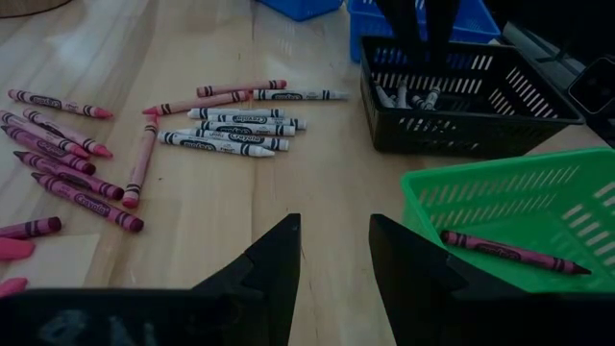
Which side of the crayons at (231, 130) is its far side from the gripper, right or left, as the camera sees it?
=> left
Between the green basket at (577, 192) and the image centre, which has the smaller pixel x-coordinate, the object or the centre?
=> the centre
